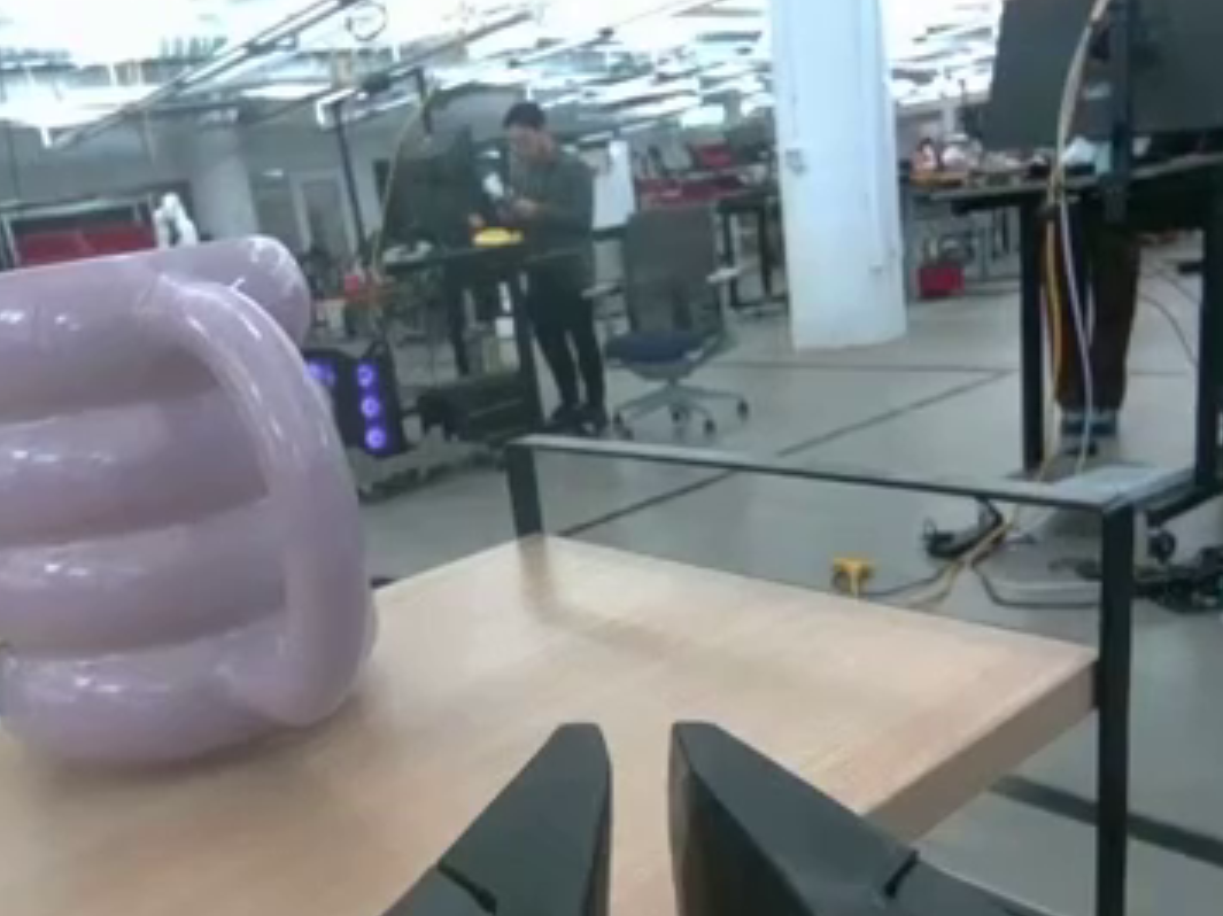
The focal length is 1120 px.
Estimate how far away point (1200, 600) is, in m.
2.46
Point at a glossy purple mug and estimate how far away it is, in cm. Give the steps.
Location: (146, 483)
Edges: (89, 264), (201, 751)
Apparent size = sqrt((201 - 89)**2 + (751 - 264)**2) = 500 px
Real size ~ 9.9 cm
Distance = focal length * real size / apparent size = 1120 * 9.9 / 500 = 22.2 cm
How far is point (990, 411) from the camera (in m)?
3.46
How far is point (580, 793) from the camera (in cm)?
8.7
